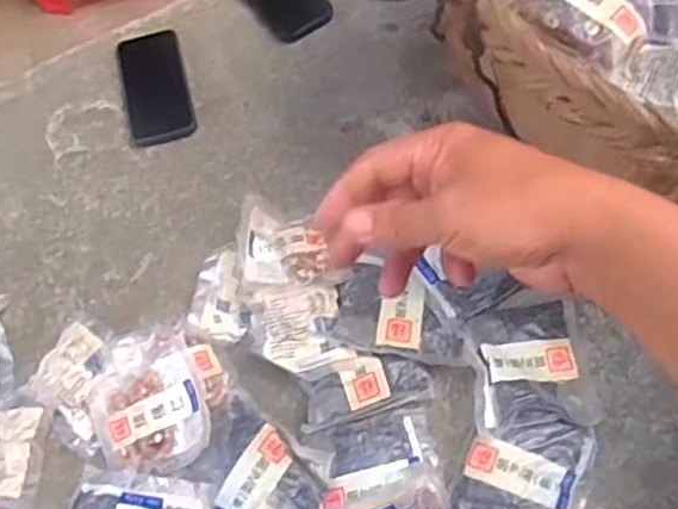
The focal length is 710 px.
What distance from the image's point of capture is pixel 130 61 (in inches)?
35.89

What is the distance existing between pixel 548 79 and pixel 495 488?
381 millimetres

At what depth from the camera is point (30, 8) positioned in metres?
1.566

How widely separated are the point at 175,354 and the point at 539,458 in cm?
37.8

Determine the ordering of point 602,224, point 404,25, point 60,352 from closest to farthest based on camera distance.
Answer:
point 602,224 → point 60,352 → point 404,25

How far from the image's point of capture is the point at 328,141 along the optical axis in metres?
0.849

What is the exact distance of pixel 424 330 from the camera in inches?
28.25

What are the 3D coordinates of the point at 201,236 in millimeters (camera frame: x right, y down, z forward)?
(-153, -19, 817)

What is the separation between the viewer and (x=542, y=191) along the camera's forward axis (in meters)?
0.328

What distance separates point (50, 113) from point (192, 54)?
0.186 meters

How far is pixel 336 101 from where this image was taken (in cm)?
87.1

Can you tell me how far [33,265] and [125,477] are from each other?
26.7 cm

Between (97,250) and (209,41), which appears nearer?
(97,250)

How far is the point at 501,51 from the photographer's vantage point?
56.8cm

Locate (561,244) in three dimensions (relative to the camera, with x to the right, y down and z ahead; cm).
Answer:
(10.4, -0.4, 32.5)

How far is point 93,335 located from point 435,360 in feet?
1.190

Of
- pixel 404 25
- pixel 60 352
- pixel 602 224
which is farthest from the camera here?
pixel 404 25

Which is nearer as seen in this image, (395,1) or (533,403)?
(533,403)

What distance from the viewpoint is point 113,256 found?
817 mm

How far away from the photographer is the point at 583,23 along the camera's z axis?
28.34 inches

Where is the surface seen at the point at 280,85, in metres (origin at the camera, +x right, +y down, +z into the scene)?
(-0.069, -0.207, 0.887)

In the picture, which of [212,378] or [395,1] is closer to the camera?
[212,378]

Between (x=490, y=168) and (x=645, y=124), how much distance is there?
0.707 ft
